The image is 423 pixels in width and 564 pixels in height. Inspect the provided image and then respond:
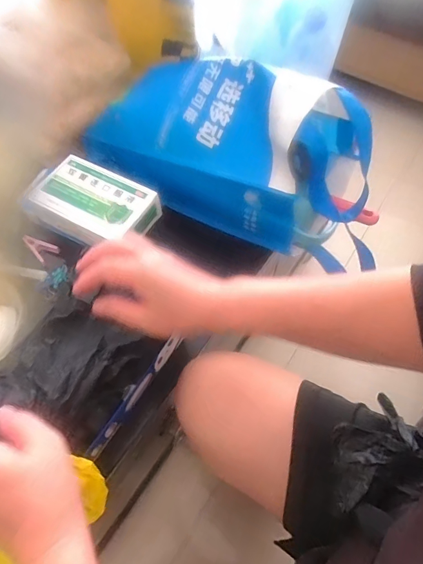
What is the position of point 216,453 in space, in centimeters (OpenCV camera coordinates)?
(0.6, 18.3, 43.7)

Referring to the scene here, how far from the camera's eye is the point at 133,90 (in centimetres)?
55.9

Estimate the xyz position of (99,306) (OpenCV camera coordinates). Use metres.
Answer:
(-0.101, 0.022, 0.368)

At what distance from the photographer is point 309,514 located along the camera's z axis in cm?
42.8

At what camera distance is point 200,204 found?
1.769 feet

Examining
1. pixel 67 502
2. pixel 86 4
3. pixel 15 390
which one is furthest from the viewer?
pixel 86 4

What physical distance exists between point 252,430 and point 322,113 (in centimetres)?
40.8

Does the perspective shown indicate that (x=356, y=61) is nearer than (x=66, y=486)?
No

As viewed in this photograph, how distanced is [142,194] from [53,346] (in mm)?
207

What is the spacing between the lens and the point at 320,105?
52.2 centimetres

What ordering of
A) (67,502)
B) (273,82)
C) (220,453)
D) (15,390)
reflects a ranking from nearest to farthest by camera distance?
(67,502), (15,390), (220,453), (273,82)

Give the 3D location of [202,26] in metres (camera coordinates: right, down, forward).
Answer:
(-0.015, -0.400, 0.640)

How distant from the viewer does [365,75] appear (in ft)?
4.25

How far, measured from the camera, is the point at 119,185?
51.1 cm

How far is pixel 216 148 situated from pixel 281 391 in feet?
0.97

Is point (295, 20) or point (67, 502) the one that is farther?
point (295, 20)

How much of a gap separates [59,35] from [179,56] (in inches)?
7.24

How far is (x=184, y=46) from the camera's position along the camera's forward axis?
62.8 centimetres

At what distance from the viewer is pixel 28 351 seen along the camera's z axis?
0.40 meters

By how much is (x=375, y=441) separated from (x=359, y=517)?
0.07 metres

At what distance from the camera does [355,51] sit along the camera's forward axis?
124.0 cm

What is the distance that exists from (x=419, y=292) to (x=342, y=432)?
7.02 inches

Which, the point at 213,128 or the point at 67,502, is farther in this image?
the point at 213,128
